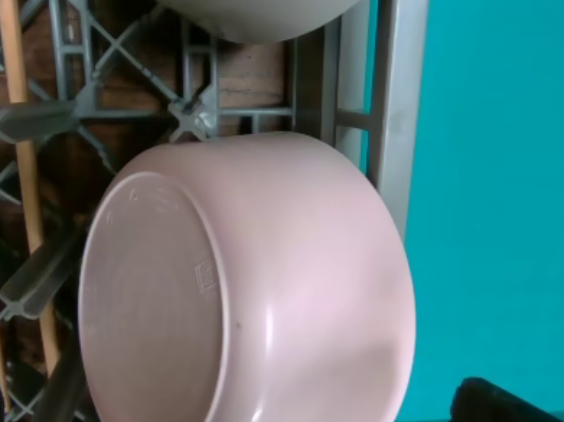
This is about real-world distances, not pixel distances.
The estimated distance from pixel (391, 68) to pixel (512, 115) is 145 mm.
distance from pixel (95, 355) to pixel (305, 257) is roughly 84 mm
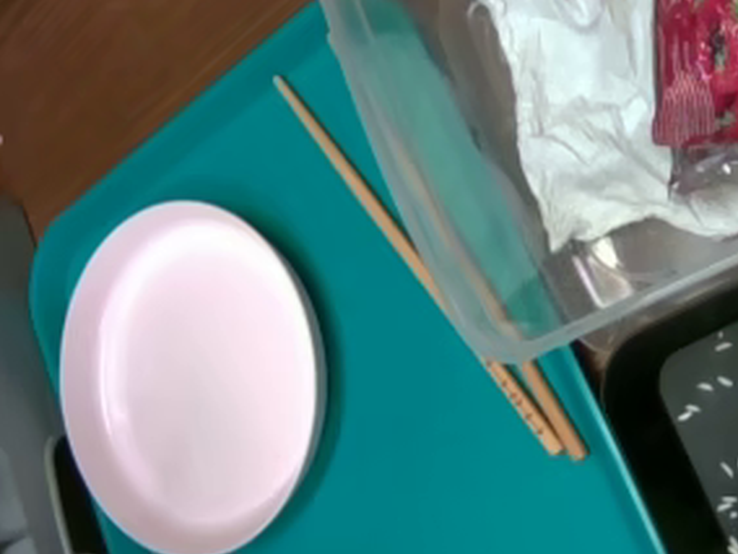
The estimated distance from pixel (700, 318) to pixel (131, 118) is 355 mm.
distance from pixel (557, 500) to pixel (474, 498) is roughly 41 mm
